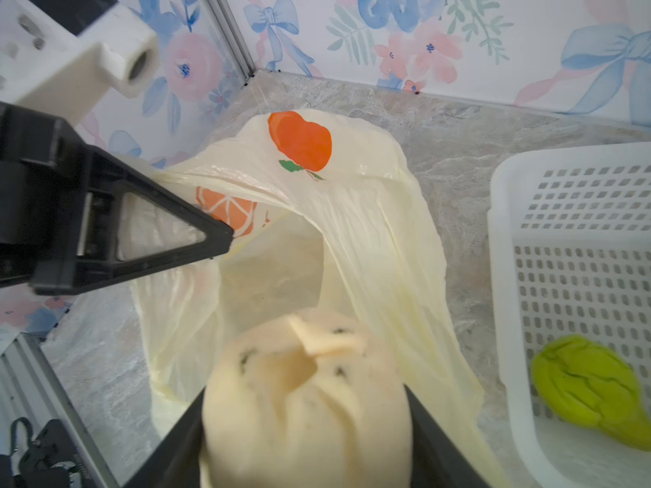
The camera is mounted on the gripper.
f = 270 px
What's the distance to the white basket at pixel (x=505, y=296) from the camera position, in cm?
about 23.8 centimeters
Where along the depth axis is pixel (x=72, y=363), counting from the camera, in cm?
about 43.5 centimeters
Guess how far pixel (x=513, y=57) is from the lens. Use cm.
about 40.8 centimeters
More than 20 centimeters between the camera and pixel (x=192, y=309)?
nope
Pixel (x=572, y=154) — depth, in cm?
about 27.3 centimeters
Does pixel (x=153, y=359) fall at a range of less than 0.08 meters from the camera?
nope
